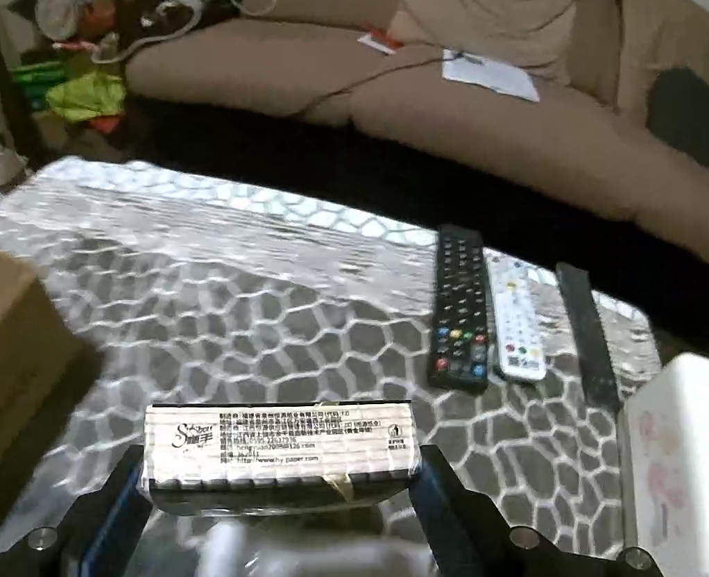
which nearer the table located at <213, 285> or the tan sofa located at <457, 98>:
the table
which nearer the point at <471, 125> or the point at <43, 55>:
the point at <471, 125>
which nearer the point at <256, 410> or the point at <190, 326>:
the point at <256, 410>
